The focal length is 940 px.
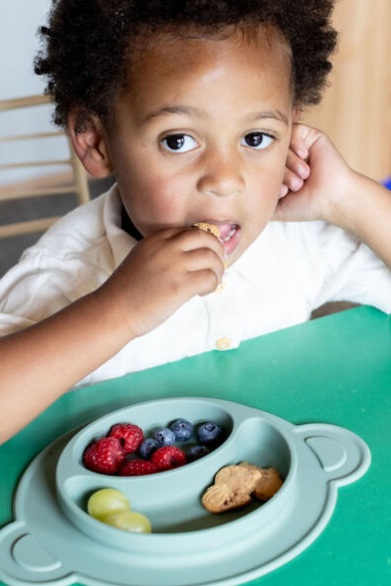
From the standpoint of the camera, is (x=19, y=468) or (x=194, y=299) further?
(x=194, y=299)

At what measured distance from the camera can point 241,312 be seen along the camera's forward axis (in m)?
1.10

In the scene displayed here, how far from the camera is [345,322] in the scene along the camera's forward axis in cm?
94

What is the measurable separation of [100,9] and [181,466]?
18.2 inches

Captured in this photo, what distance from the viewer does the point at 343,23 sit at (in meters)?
2.88

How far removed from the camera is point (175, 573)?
60cm

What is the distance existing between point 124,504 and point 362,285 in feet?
1.51

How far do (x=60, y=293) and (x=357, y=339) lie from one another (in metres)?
0.32

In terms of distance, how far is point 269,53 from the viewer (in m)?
0.90

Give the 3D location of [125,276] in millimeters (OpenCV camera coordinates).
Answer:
(-60, -15, 809)

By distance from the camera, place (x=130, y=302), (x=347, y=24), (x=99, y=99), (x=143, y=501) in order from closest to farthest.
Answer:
(x=143, y=501)
(x=130, y=302)
(x=99, y=99)
(x=347, y=24)

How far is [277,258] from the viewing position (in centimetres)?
111

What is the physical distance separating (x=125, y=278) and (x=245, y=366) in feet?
0.47

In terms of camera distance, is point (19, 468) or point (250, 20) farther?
point (250, 20)

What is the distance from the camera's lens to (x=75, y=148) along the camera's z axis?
3.48 ft

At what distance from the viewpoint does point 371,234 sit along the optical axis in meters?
1.01

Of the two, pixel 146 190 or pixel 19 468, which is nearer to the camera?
pixel 19 468

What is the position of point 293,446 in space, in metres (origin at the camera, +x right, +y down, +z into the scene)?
(0.07, 0.12, 0.71)

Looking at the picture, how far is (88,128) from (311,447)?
1.53 feet

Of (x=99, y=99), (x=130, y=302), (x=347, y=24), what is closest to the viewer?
(x=130, y=302)

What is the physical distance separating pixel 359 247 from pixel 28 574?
60 cm

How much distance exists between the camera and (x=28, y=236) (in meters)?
2.98

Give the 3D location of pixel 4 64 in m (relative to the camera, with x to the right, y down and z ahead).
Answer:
(-0.61, -0.73, 3.02)
